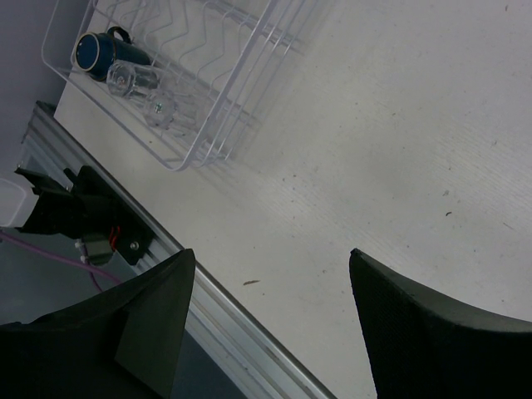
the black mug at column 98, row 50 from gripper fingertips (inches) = 16
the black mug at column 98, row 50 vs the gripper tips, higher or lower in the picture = higher
